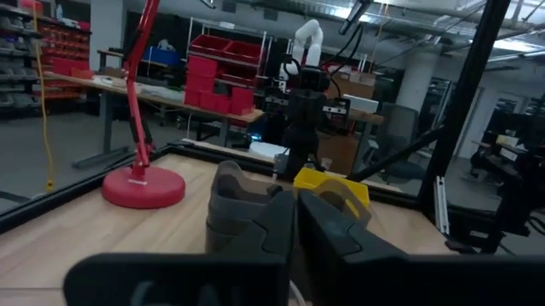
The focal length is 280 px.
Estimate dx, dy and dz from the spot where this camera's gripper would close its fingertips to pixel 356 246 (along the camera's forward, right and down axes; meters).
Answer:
(-0.046, 0.009, 0.002)

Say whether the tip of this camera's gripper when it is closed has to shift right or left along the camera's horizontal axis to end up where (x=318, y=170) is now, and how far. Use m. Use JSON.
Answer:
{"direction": "right", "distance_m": 0.117}

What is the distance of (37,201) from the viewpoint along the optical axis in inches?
16.33

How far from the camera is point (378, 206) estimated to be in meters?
0.727

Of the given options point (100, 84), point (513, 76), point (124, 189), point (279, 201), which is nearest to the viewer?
point (279, 201)

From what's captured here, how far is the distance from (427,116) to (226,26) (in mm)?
3816

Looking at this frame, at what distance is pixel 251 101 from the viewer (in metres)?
2.329

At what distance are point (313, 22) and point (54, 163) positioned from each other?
256.5 cm

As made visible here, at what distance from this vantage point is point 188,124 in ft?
11.374

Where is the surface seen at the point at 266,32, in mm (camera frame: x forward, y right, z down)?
(4728, -135, -2120)

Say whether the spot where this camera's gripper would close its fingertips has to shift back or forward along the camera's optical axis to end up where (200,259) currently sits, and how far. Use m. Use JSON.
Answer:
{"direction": "back", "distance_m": 0.075}

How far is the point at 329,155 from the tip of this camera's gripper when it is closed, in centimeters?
231.3

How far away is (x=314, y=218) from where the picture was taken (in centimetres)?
8.0

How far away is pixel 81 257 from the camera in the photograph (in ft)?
1.120

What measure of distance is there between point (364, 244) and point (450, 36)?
18.339 feet

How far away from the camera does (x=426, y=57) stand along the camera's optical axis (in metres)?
4.535

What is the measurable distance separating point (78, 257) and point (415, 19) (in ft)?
17.327

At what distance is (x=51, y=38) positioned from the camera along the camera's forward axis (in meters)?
3.825

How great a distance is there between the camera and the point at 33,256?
32.9 cm

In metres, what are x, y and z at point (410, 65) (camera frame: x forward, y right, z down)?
(4.660, 2.301, -1.546)

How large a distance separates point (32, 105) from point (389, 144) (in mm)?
4484

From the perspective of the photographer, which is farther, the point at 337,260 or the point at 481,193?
the point at 481,193

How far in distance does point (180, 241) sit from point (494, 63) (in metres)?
5.552

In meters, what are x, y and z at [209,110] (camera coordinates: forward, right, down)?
(2.189, -0.515, -0.356)

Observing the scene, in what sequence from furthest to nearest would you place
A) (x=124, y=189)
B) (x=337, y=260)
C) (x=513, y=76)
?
(x=513, y=76), (x=124, y=189), (x=337, y=260)

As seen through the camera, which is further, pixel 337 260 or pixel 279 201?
pixel 279 201

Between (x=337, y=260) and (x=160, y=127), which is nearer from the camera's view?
(x=337, y=260)
